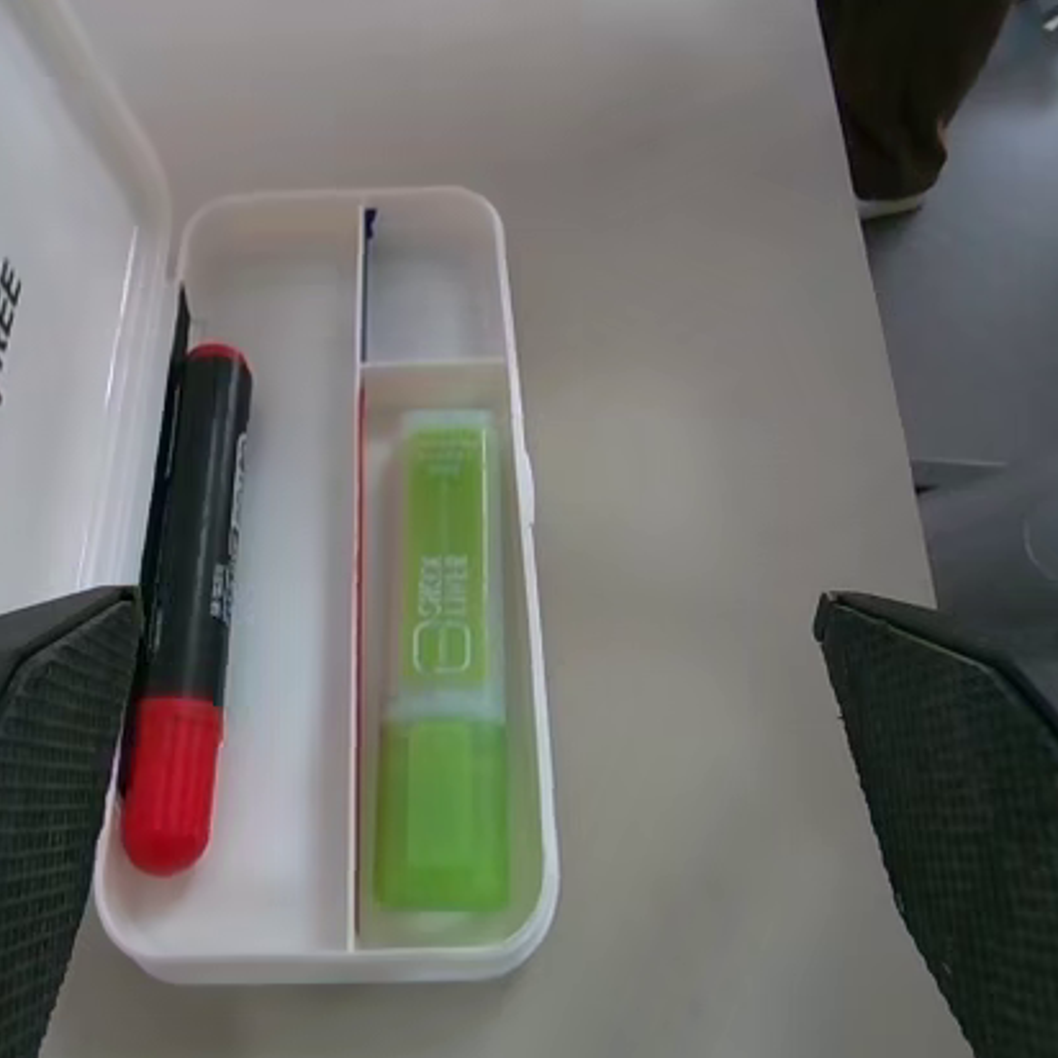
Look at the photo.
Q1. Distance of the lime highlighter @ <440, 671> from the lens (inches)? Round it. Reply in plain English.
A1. The depth of the lime highlighter @ <440, 671> is 8 inches.

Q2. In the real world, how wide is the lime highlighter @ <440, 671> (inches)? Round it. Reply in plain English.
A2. Measured across, the lime highlighter @ <440, 671> comes to 1 inch.

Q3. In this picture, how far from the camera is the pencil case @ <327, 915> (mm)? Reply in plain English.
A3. The estimated depth of the pencil case @ <327, 915> from the camera is 192 millimeters.

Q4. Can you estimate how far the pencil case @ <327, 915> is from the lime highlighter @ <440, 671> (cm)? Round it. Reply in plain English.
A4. From the lime highlighter @ <440, 671> to the pencil case @ <327, 915> it is 5 centimeters.

